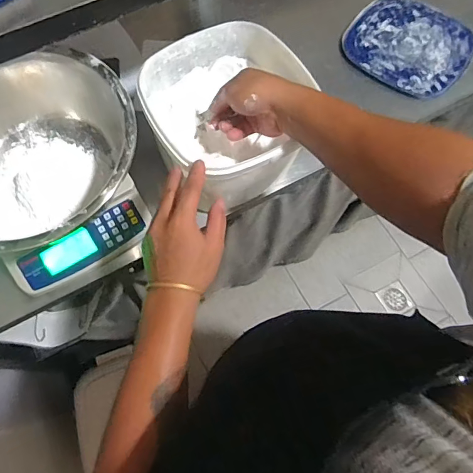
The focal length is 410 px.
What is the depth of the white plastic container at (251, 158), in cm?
59.8
